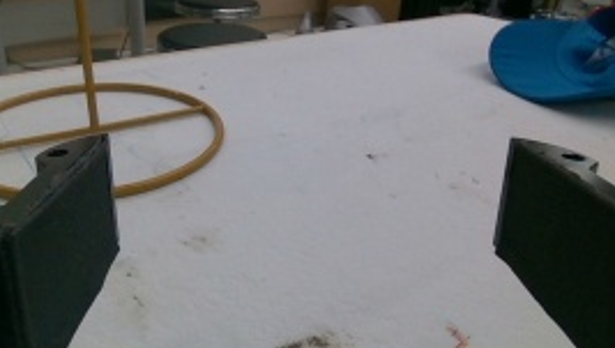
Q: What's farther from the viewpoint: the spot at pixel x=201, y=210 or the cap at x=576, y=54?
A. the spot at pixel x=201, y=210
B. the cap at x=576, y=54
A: B. the cap at x=576, y=54
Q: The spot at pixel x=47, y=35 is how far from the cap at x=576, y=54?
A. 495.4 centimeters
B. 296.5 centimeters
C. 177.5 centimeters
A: C. 177.5 centimeters
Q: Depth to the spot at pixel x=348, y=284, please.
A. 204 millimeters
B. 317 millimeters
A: A. 204 millimeters
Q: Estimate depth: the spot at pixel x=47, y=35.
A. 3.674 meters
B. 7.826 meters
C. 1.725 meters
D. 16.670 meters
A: C. 1.725 meters
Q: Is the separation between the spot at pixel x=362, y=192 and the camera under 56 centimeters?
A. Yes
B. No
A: A. Yes
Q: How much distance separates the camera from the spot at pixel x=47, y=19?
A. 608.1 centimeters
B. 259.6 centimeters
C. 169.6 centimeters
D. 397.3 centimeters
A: C. 169.6 centimeters
